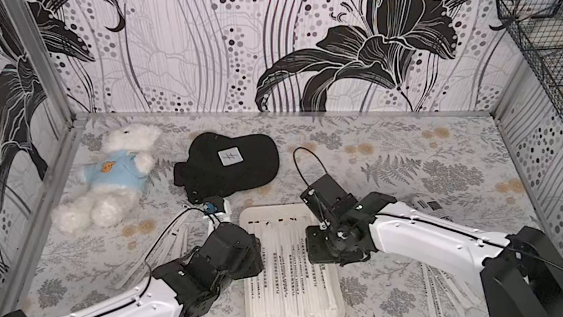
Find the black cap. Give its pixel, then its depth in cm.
(216, 165), 108.7 cm
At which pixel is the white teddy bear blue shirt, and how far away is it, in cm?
(116, 179), 101.8 cm
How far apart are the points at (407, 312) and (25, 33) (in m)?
1.028
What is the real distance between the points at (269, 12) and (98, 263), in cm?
67.6
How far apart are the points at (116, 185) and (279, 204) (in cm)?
36.8
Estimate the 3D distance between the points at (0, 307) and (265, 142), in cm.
68.9
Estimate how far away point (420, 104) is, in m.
1.266
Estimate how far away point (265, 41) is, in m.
1.116
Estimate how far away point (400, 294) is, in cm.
91.6
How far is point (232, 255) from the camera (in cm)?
66.8
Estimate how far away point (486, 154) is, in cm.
115.5
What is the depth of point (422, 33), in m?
1.097
